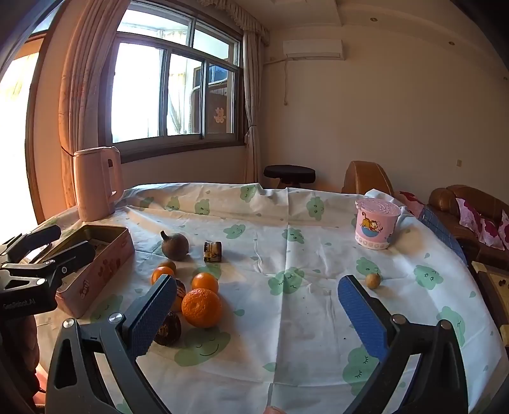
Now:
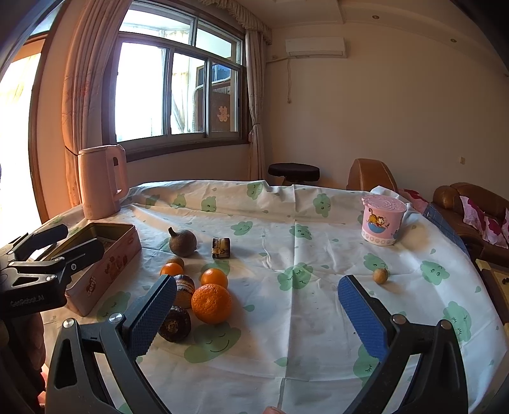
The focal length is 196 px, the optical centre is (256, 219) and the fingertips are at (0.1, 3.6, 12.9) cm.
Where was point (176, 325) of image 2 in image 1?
[166, 329]
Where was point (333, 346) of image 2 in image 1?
[324, 352]
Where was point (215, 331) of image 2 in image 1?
[206, 335]
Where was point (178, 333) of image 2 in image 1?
[169, 336]
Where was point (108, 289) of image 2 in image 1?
[101, 292]
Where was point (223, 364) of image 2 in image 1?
[212, 368]
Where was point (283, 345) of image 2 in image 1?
[272, 350]
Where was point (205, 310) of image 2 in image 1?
[195, 315]
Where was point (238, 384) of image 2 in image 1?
[227, 388]
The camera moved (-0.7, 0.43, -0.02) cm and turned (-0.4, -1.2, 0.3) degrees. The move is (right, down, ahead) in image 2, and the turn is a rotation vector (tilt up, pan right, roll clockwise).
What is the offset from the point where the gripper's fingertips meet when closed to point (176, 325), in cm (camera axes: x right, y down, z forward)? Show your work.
Match in image 1: (166, 329)
Lens distortion: too large to triangulate
Estimated depth ≈ 16.6 cm
Right of the camera ≈ -8.2 cm
Down from the camera ≈ 10.8 cm
Offset = (right, down, depth) − fingertips = (-8.2, 10.8, 16.6) − (0.1, 3.6, 12.9) = (-8.3, 7.2, 3.7) cm
Would closing now pinch that exact spot? no
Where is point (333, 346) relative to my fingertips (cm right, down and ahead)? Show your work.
Match in image 1: (324, 352)
Lens distortion: too large to triangulate
Estimated depth ≈ 16.2 cm
Right of the camera ≈ 8.1 cm
Down from the camera ≈ 13.4 cm
Offset = (right, down, depth) − fingertips = (8.1, 13.4, 16.2) − (0.1, 3.6, 12.9) = (8.0, 9.8, 3.3) cm
Would closing now pinch that exact spot? no
